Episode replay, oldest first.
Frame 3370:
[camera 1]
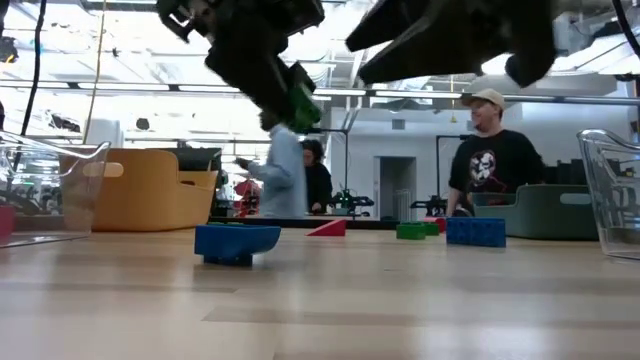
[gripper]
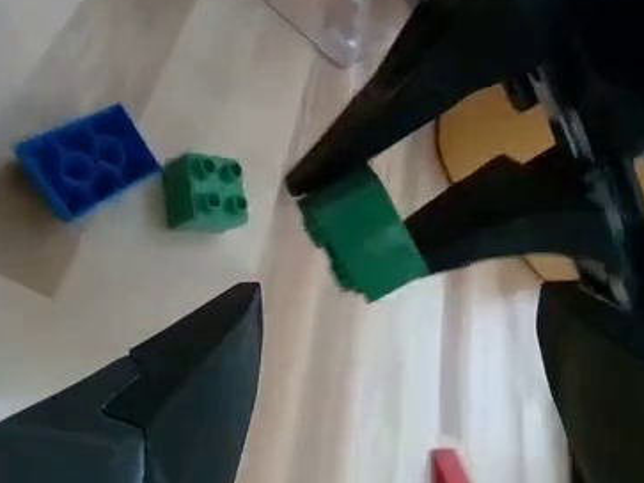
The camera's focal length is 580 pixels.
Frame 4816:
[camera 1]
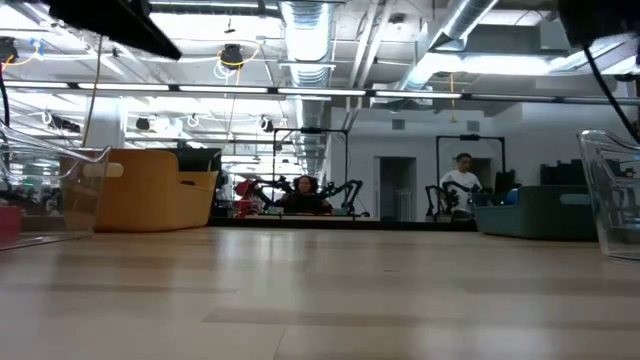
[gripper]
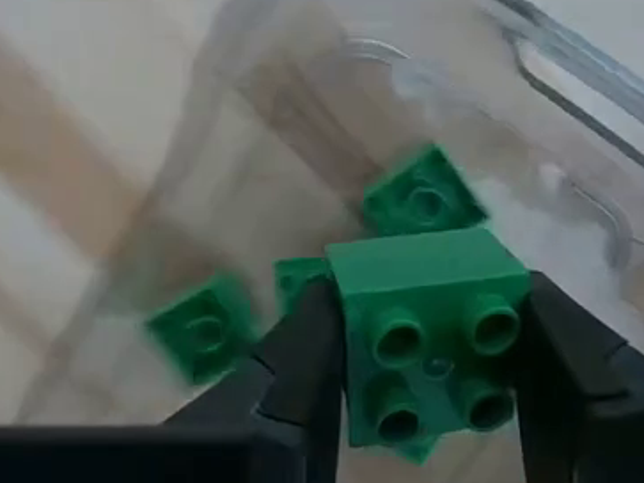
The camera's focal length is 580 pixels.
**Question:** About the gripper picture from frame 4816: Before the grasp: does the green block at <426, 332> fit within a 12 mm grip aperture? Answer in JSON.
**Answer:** {"estimate": false}

